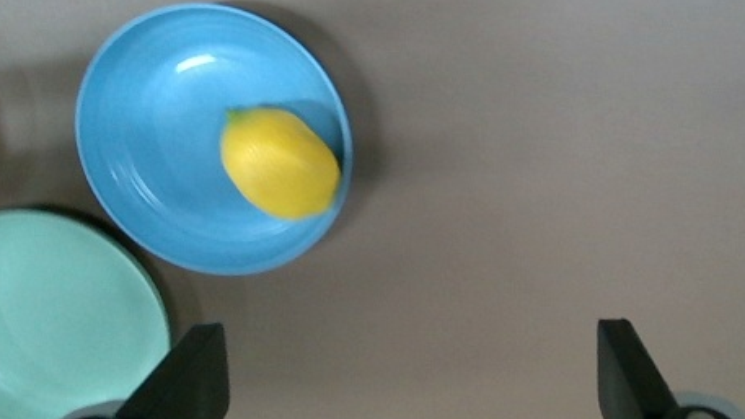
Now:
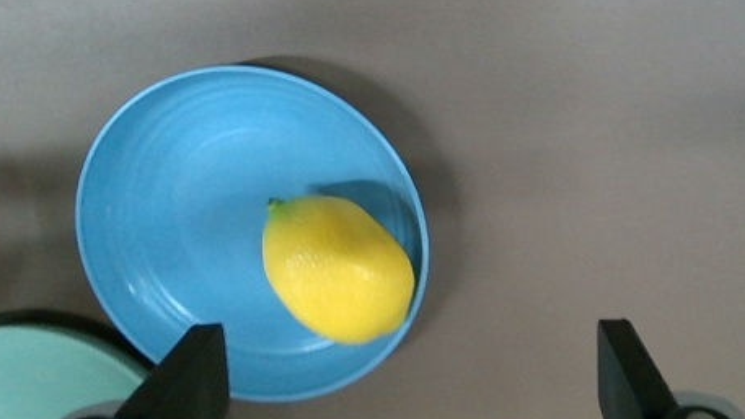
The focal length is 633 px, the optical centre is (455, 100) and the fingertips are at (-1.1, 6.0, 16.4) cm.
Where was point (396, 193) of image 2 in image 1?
[328, 109]
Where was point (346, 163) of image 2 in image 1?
[291, 87]
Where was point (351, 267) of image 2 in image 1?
[288, 159]
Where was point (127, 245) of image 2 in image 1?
[116, 148]
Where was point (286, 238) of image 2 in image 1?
[240, 136]
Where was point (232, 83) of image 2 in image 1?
[203, 19]
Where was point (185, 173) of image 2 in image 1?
[163, 91]
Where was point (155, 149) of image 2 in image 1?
[140, 71]
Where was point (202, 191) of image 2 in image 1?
[177, 106]
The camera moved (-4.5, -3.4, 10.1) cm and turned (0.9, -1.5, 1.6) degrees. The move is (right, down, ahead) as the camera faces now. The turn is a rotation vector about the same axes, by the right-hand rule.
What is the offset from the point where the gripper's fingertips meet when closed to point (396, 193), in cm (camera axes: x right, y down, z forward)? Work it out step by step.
In image 1: (328, 109)
Lens distortion: small
Corrected for the turn = (328, 109) rotated by (-0.9, 1.5, -1.6) degrees = (346, 122)
Disparity in y = 122 - 193 = -71 px
Pixels from centre = 122 - 100 = 22 px
Depth = (focal length * move down - pixels from centre * move ahead) / disparity = (633 * (-3.4) - 22 * 10.1) / (-71) = (-2152.2 - 222.2) / (-71) = -2374.4 / (-71) = 33.4 cm
Right of the camera = (x - centre x) * depth / focal length = (396 - 455) * 33.4 / 633 = -3.1 cm
Down from the camera = (y - centre y) * depth / focal length = (193 - 100) * 33.4 / 633 = 4.9 cm
From the fingertips = (right, down, depth) - fingertips = (-3.1, 4.9, 33.4) - (-1.1, 6.0, 16.4) = (-2.0, -1.1, 17.0) cm
Between the fingers? no
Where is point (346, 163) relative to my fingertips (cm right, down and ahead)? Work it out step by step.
In image 1: (291, 87)
Lens distortion: small
Corrected for the turn = (291, 87) rotated by (-0.9, 1.5, -1.6) degrees = (308, 101)
Disparity in y = 101 - 163 = -62 px
Pixels from centre = 101 - 100 = 1 px
Depth = (focal length * move down - pixels from centre * move ahead) / disparity = (633 * (-3.4) - 1 * 10.1) / (-62) = (-2152.2 - 10.1) / (-62) = -2162.3 / (-62) = 34.9 cm
Right of the camera = (x - centre x) * depth / focal length = (346 - 455) * 34.9 / 633 = -6.0 cm
Down from the camera = (y - centre y) * depth / focal length = (163 - 100) * 34.9 / 633 = 3.5 cm
From the fingertips = (right, down, depth) - fingertips = (-6.0, 3.5, 34.9) - (-1.1, 6.0, 16.4) = (-4.9, -2.5, 18.5) cm
Between the fingers? no
